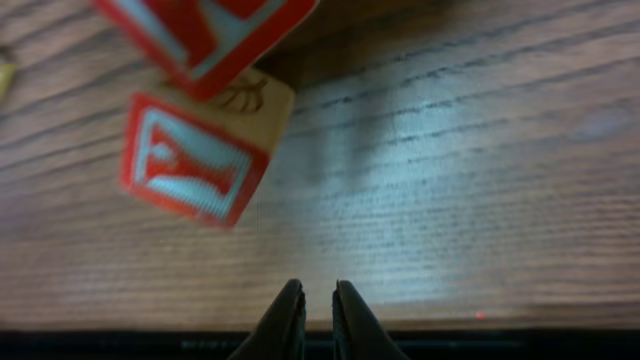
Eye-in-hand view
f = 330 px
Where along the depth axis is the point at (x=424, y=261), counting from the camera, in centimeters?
Maybe 12.8 centimeters.
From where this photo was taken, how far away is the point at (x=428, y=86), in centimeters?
Somewhere near 8.4 centimeters.
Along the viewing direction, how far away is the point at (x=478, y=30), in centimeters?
Depth: 7.5 centimeters.
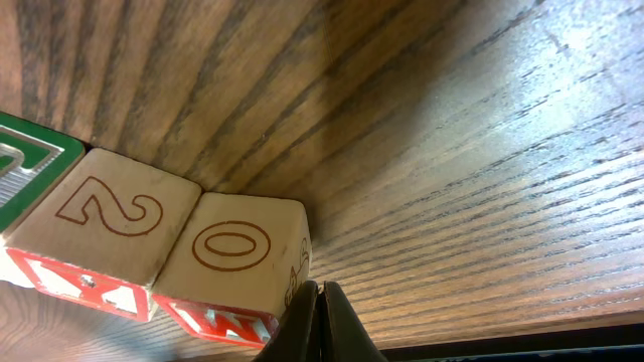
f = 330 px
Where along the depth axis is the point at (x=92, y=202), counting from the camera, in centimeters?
Maybe 7.8 centimeters.
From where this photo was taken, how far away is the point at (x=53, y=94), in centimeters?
Somewhere near 7.4 centimeters.
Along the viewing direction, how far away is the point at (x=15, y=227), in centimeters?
Depth: 7.0 centimeters.
